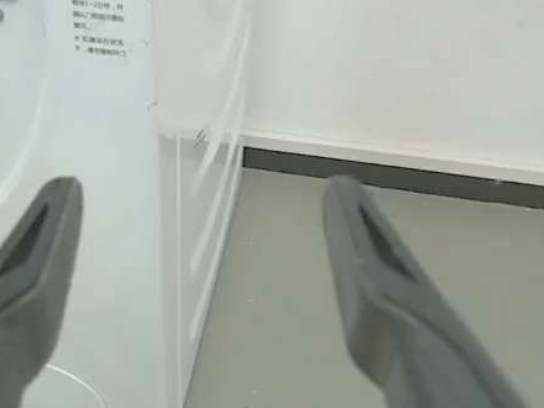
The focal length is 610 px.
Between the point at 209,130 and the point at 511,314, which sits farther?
the point at 511,314

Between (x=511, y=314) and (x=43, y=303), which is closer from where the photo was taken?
(x=43, y=303)

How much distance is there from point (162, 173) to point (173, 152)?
29 millimetres

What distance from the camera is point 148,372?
1.677 feet

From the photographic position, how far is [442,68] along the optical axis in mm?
859

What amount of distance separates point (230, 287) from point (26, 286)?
73.1 centimetres

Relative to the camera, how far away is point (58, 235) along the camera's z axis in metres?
0.094

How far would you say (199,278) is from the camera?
2.101 feet

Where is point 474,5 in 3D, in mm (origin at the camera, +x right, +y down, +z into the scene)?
(256, -256, 802)

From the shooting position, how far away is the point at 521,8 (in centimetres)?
79.9

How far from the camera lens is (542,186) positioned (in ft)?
3.109

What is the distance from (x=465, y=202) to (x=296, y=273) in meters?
0.316

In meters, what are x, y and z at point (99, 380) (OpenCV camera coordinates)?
(-0.152, 0.155, 0.529)

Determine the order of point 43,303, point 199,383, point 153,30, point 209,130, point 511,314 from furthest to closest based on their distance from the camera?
point 511,314 > point 199,383 > point 209,130 > point 153,30 > point 43,303

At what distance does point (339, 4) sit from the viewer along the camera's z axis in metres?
0.817

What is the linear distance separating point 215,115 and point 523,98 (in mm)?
491

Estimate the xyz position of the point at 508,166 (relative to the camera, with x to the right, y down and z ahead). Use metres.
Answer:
(0.342, -0.057, 0.940)

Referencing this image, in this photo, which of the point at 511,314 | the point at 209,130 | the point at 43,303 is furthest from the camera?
the point at 511,314

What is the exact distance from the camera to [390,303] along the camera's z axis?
0.089 meters

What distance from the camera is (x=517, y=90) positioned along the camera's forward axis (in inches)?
34.18

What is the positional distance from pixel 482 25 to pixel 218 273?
18.71 inches

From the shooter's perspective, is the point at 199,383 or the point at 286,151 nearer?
the point at 199,383

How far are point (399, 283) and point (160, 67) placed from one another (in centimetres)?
27.9
